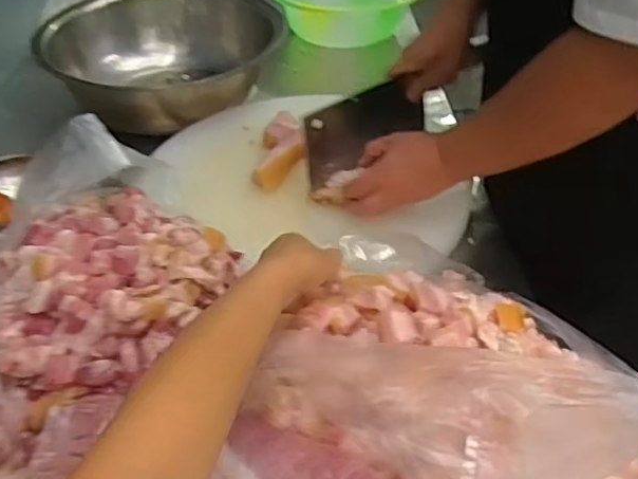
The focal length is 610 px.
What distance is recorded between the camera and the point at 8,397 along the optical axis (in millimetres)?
475

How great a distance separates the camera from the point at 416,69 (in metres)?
0.748

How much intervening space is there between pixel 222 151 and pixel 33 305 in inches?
16.41

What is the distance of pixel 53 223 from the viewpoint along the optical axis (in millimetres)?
597

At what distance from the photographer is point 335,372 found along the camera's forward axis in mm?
441

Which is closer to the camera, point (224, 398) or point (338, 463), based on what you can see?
point (224, 398)

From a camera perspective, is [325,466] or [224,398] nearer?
[224,398]

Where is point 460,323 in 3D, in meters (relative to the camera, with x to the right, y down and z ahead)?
(0.106, 0.063, 0.468)

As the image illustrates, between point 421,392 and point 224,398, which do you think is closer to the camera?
point 224,398

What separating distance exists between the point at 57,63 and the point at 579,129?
79.8 centimetres

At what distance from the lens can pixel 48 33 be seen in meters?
0.962

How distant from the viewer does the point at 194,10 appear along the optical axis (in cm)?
107.6

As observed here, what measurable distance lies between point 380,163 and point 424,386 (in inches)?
13.07

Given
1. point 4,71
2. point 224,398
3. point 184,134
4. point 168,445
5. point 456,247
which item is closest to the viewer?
point 168,445

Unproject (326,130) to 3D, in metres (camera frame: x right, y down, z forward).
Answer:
(0.009, -0.125, 0.712)

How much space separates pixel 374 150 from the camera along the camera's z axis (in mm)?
708

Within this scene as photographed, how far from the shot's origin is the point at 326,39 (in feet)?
3.882

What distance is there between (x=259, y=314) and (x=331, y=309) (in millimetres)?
124

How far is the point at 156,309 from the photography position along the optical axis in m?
0.510

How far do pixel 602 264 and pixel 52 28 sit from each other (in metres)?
0.872

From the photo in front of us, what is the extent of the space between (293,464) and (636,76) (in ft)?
1.326

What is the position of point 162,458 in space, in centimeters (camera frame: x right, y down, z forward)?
(-7.2, 10.0, 27.3)

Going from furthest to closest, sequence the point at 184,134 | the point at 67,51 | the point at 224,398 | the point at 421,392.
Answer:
the point at 67,51 → the point at 184,134 → the point at 421,392 → the point at 224,398
